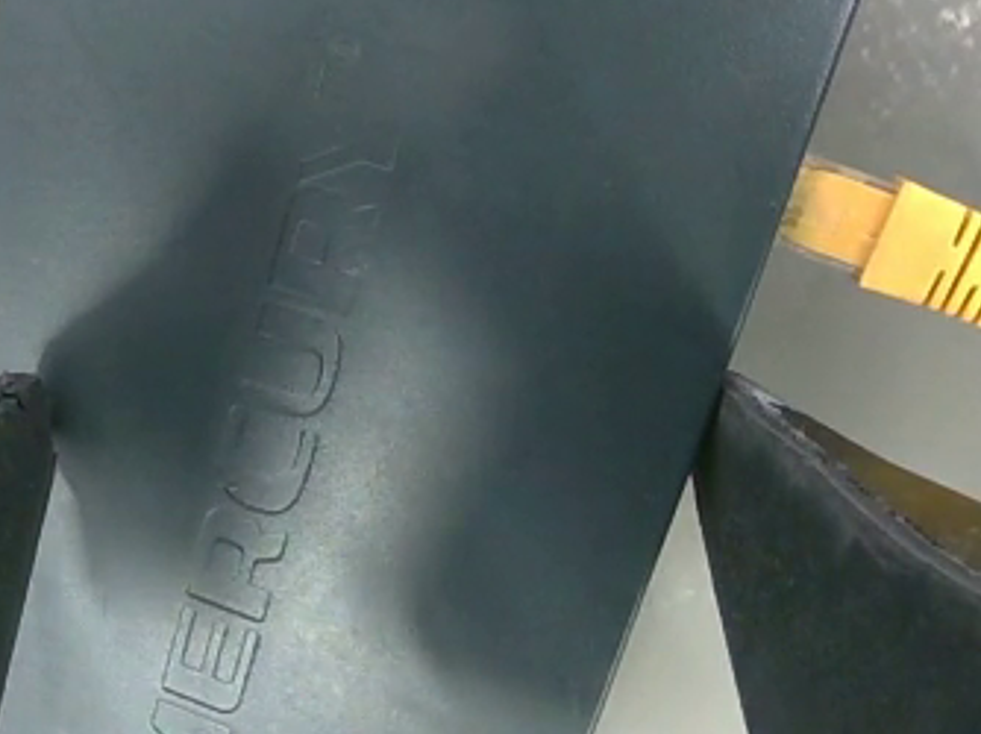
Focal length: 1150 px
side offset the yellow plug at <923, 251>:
right: 6.2 centimeters
